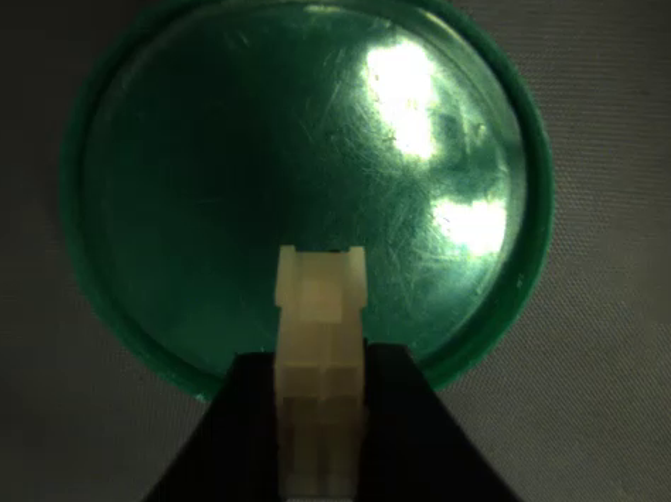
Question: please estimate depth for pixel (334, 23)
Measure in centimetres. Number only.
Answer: 17.9

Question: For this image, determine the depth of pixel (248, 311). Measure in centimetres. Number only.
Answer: 20.1

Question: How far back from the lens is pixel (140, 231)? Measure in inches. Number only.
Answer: 7.6

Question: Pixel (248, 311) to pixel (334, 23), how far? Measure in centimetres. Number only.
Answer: 6.8

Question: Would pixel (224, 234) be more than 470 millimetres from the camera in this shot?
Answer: no

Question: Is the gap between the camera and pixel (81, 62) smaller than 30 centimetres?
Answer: yes

